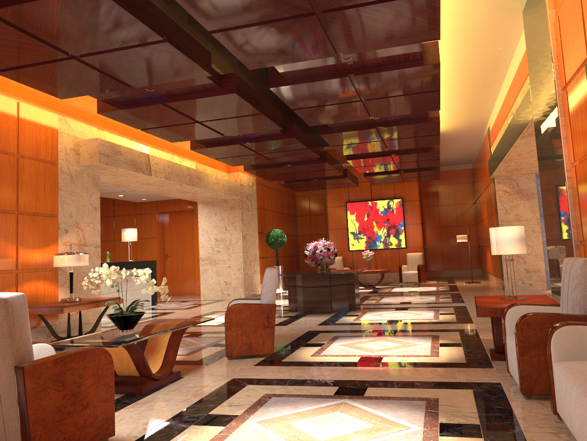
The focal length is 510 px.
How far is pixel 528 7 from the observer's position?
21.2ft

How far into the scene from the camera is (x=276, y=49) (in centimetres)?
543

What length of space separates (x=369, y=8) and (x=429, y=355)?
11.4ft

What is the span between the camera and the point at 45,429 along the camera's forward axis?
279 centimetres

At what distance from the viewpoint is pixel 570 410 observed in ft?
8.53

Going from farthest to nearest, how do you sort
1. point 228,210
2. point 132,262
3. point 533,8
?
point 228,210 → point 132,262 → point 533,8

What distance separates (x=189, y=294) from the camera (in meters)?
16.1

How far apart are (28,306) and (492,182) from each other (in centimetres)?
1062

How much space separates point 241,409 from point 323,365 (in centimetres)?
148

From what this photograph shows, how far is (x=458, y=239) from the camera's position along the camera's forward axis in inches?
595

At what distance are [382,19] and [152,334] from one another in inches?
140

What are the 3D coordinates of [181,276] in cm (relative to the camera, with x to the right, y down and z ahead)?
(-359, 244, 1627)

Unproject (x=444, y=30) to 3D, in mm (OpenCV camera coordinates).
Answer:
(2168, -2428, 7290)

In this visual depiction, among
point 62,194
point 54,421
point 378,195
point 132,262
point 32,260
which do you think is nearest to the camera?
point 54,421

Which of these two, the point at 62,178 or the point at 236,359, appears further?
the point at 62,178

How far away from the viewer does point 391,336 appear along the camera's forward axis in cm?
647

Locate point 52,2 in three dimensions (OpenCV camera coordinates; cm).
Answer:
(-201, -164, 423)

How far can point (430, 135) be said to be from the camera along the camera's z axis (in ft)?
32.7

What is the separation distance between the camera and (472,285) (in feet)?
47.2

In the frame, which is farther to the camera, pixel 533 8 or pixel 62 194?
pixel 62 194

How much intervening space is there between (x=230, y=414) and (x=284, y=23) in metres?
3.44

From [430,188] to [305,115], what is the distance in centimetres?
1249
